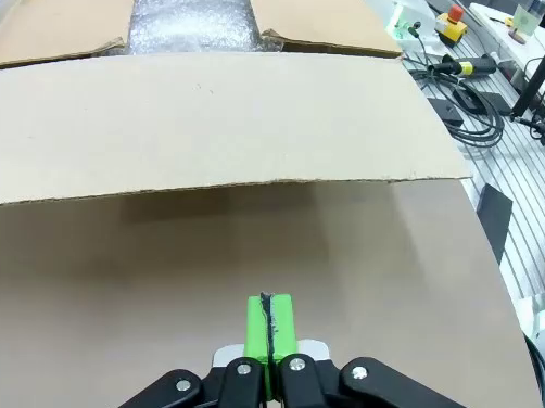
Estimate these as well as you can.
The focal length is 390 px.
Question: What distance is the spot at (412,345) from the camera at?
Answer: 10.6 inches

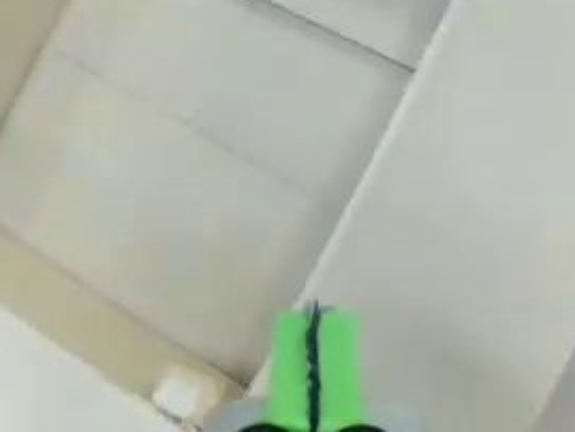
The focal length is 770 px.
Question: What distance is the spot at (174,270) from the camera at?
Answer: 19.0 inches

